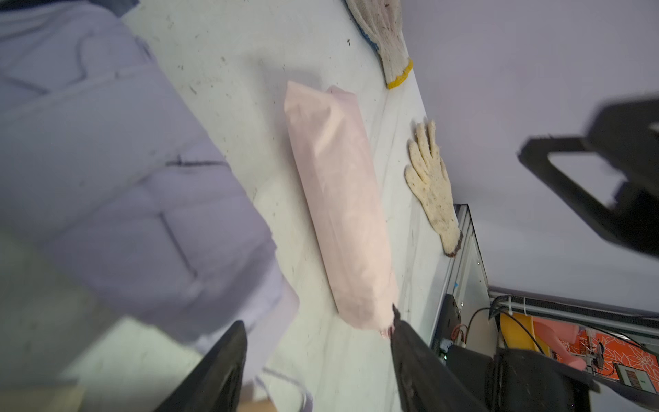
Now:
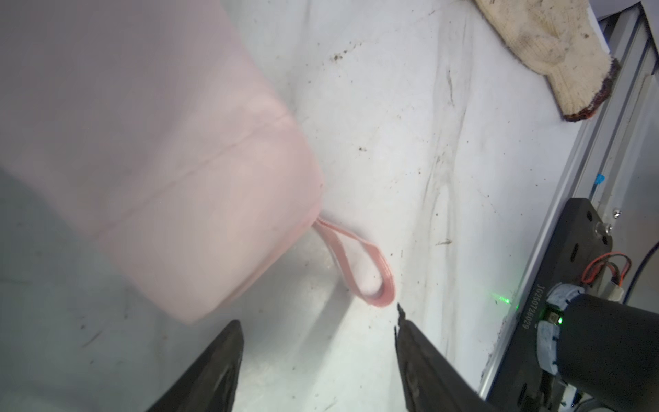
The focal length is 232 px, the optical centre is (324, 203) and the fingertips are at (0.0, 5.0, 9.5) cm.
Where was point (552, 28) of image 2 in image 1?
[443, 218]
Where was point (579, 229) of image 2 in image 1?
[450, 310]
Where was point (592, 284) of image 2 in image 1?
[455, 340]
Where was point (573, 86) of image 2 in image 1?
[448, 241]
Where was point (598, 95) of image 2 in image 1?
[456, 247]
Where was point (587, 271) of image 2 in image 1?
[453, 333]
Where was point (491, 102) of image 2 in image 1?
[424, 245]
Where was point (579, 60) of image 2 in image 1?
[450, 231]
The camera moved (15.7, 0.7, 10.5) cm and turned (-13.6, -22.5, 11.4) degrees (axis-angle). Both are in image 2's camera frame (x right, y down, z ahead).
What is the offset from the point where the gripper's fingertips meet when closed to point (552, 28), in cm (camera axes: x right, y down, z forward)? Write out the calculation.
Same point in image 1: (443, 218)
Lens distortion: small, but non-square pixels can throw off triangulation
Depth ≈ 16.3 cm
Right of the camera ≈ 16.1 cm
Down from the camera ≈ -11.5 cm
From the fingertips = (right, down, depth) - fingertips = (16.1, -11.5, 16.3) - (0.0, 5.0, 9.5) = (16.1, -16.5, 6.8) cm
Between the fingers? no
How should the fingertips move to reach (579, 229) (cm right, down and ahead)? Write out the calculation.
Same point in image 1: (450, 310)
Lens distortion: small
With the camera's turn undone = (450, 310) rotated by (13.6, 22.5, -11.4) degrees = (613, 232)
Disparity in x = 613 - 579 = 34 px
Pixels from centre = 613 - 324 = 289 px
Depth = (focal length × move right - pixels from centre × move ahead) / disparity = (232 × 15.7 - 289 × 10.5) / 34 = (3642.4 - 3034.5) / 34 = 607.9 / 34 = 17.9 cm
Right of the camera ≈ 19.8 cm
Down from the camera ≈ 1.9 cm
From the fingertips = (right, down, depth) - fingertips = (19.8, 1.9, 17.9) - (0.0, 5.0, 9.5) = (19.8, -3.1, 8.4) cm
Between the fingers? no
